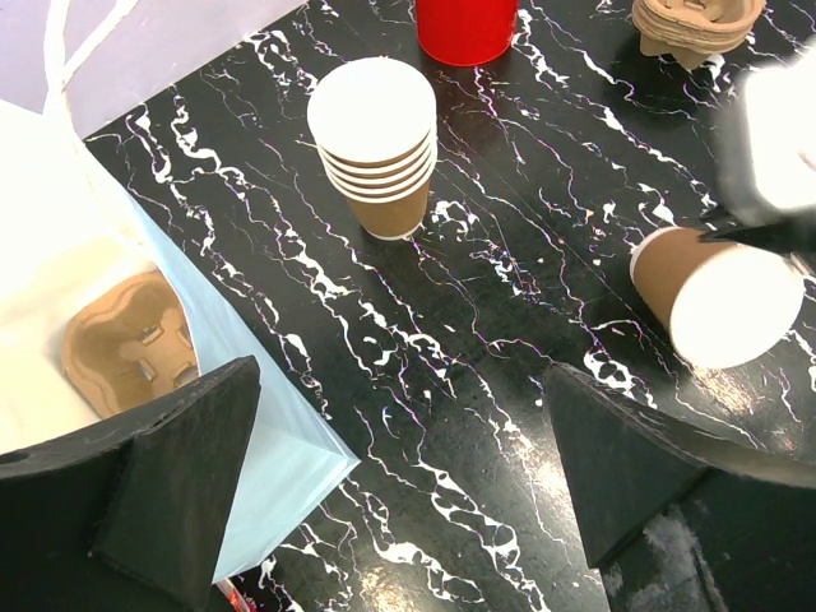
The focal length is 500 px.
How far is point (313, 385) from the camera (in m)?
0.422
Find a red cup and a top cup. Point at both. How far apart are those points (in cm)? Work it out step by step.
Red cup: pixel (463, 32), depth ≈ 48.5 cm
Top cup: pixel (372, 109), depth ≈ 33.9 cm
Difference in the image plane ≈ 15.6 cm
Depth difference = 48.5 - 33.9 = 14.6 cm
Distance = √(difference in the image plane² + depth difference²) = √(15.6² + 14.6²) = 21.4 cm
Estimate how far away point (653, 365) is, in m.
0.405
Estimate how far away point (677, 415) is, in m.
0.391
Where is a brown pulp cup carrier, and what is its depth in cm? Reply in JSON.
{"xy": [692, 31], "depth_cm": 44.0}
